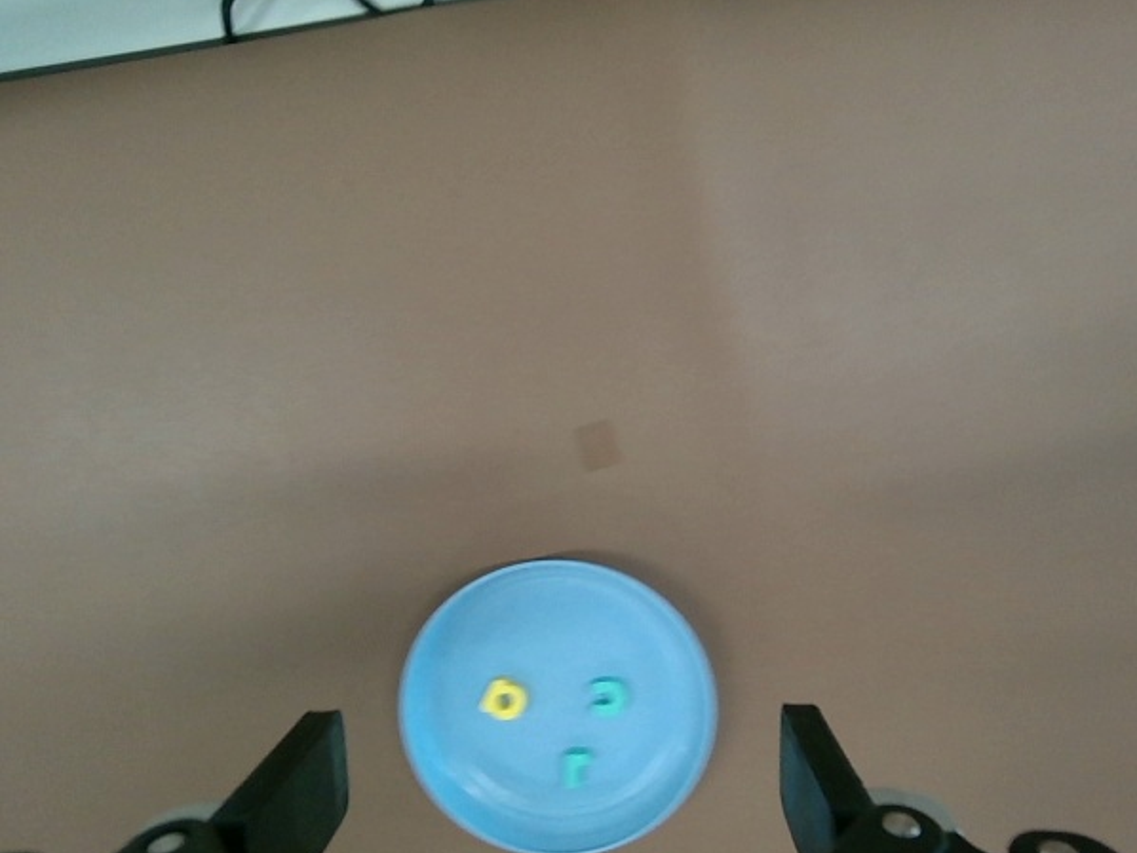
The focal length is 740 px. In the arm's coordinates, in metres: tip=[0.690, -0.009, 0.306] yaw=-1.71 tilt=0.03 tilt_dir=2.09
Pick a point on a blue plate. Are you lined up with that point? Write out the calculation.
Blue plate: at (656, 639)
Going straight down, the gripper lands at: (608, 493)
Gap right in the image: about 0.029 m
Gap up in the image: about -0.095 m
Image right, in the arm's axes = (cos(yaw), sin(yaw)) = (cos(-1.71), sin(-1.71)) = (-0.139, -0.990)
Image up, in the arm's axes = (-sin(yaw), cos(yaw)) = (0.990, -0.139)
Move = gap right * image right + gap up * image up = 0.029 * (-0.139, -0.990) + (-0.095) * (0.990, -0.139) = (-0.098, -0.016) m
Target = tip + move = (0.690, -0.009) + (-0.098, -0.016) = (0.592, -0.025) m
Length of the move = sqrt((-0.098)^2 + (-0.016)^2) = 0.099 m
Lined up (within 0.02 m)? 0.099 >= 0.02, so no
